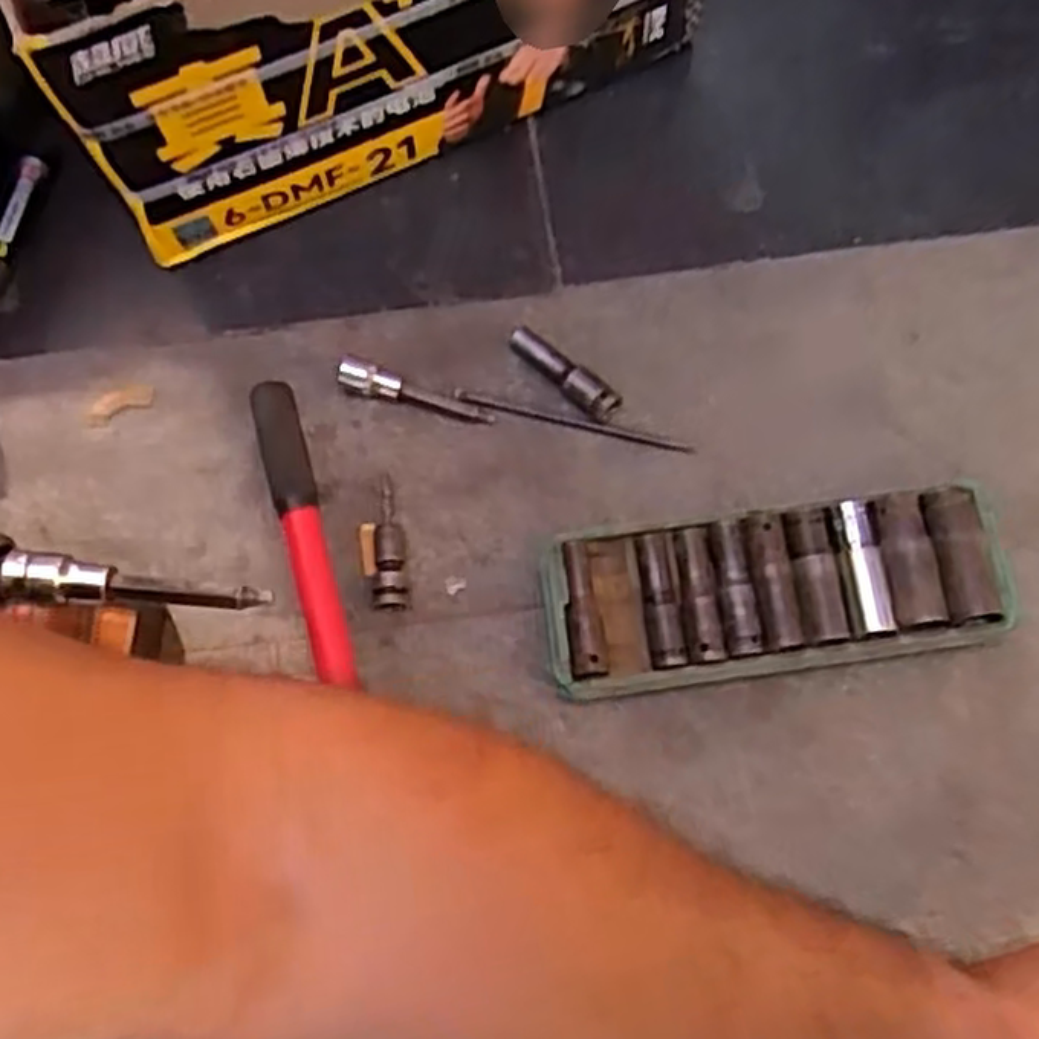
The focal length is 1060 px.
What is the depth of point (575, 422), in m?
0.658
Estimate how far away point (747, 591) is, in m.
0.601
